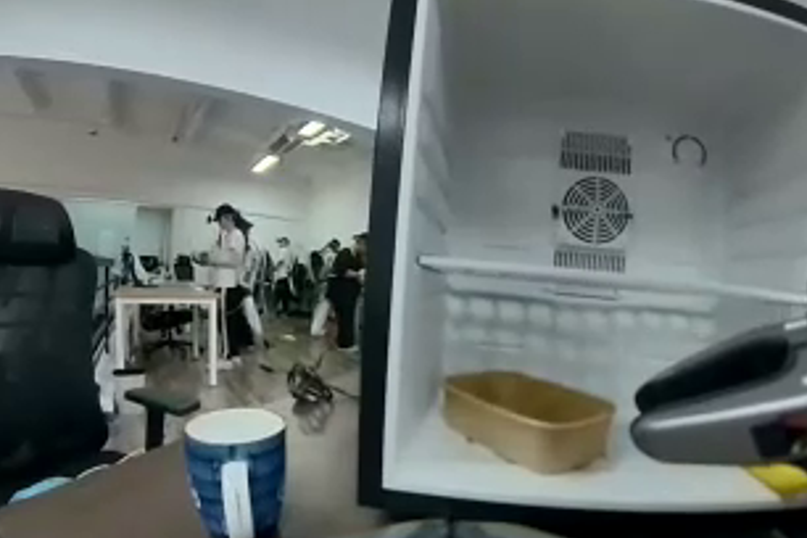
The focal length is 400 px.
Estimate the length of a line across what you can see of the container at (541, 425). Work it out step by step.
Physical size: about 15.9 cm
Edges: (443, 395), (604, 445)
Size in the image = sqrt((604 - 443)^2 + (445 - 395)^2) = 169 px
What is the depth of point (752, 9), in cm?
22.7
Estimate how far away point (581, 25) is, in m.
0.295
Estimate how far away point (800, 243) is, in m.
0.302
